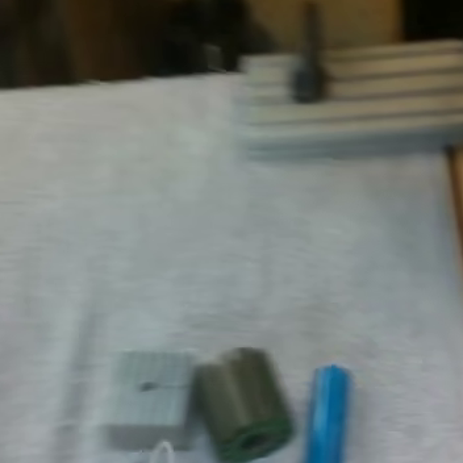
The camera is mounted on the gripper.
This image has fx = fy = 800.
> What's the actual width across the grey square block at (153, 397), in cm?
3.9
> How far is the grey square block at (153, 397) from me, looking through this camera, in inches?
14.3
